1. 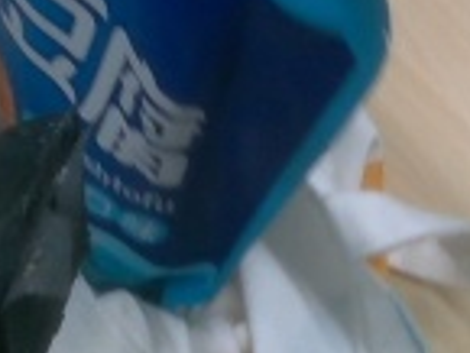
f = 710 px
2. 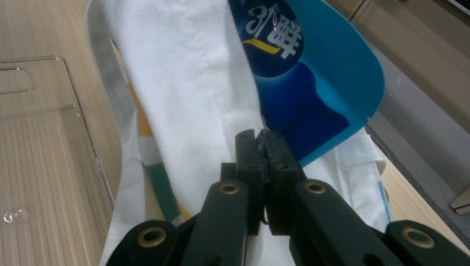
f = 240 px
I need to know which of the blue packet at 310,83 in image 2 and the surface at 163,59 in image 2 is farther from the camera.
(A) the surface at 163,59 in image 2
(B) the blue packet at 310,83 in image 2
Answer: B
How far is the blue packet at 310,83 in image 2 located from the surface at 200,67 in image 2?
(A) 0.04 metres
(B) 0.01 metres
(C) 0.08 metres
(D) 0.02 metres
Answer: C
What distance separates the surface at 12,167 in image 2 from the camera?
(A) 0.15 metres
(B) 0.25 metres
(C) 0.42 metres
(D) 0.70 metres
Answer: B
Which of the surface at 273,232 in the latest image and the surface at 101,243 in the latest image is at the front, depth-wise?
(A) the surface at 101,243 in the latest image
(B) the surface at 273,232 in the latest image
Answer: B
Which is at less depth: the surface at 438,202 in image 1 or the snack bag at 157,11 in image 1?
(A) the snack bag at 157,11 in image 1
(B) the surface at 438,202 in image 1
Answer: A
